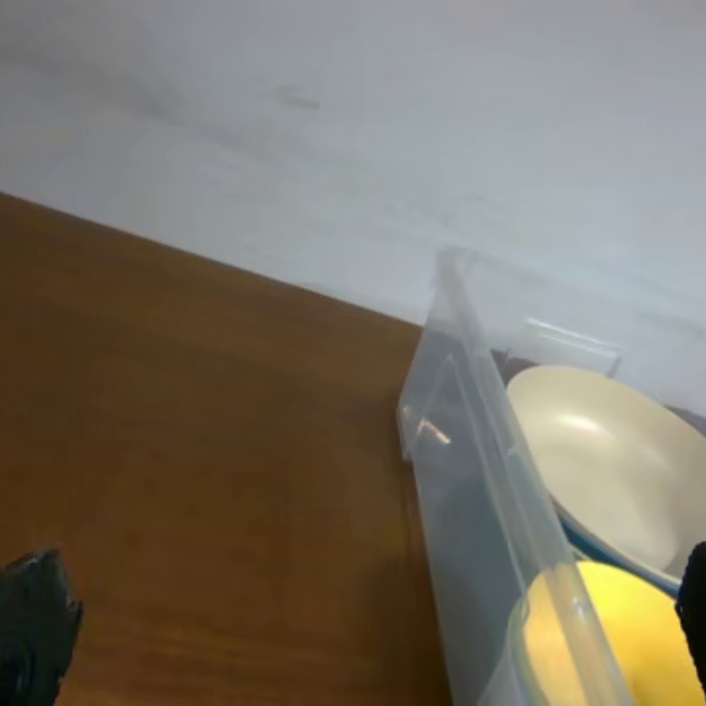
the yellow bowl at (x=638, y=614) distance from viewpoint: 0.320 m
the yellow bowl at (x=638, y=614) height off gripper centerline, wrist view: down: 0.187 m
lateral gap to the yellow bowl at (x=638, y=614): right: 0.129 m
